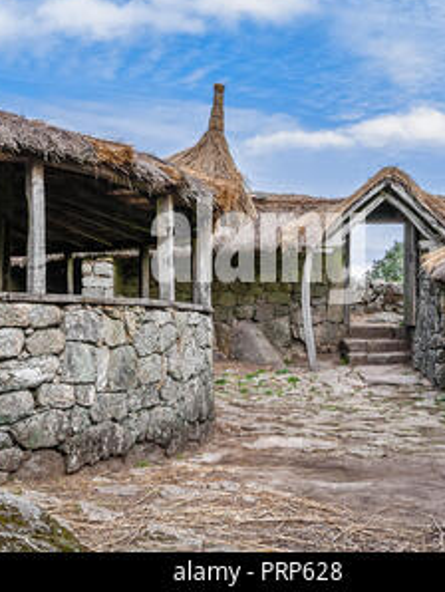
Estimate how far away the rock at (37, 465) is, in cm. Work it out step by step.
Opposite edges: (16, 473), (65, 466)
Actual size ~ 34.3 cm
Size in the image = sqrt((65 - 16)**2 + (473 - 466)**2) = 49 px
Focal length ~ 720 px
Distance from the camera = focal length * actual size / size in the image = 720 * 34.3 / 49 = 504.0 cm
